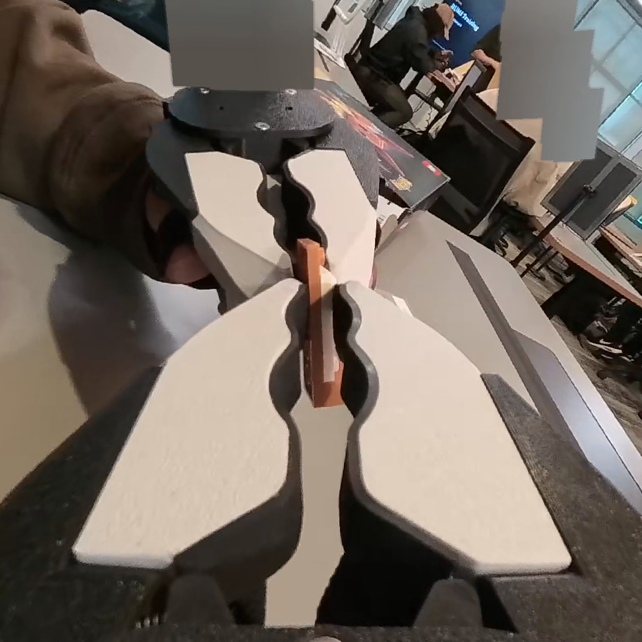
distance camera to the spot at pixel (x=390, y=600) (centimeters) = 24.2
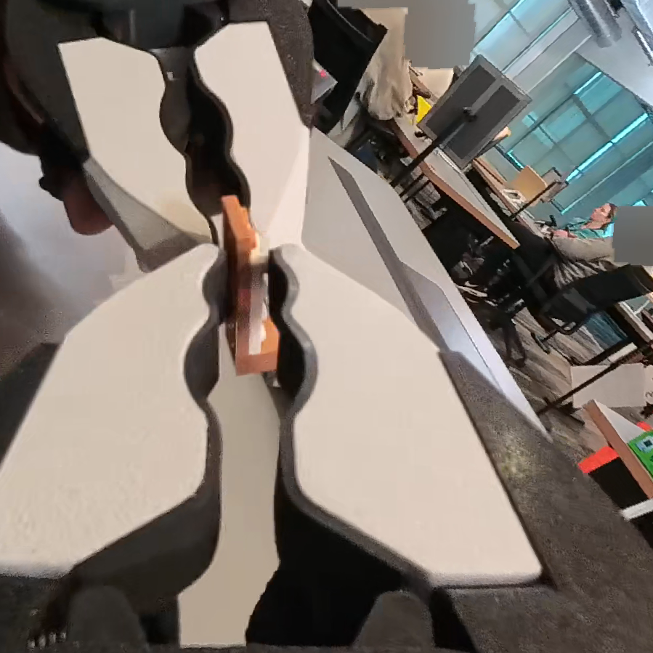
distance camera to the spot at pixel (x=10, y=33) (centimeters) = 15.2
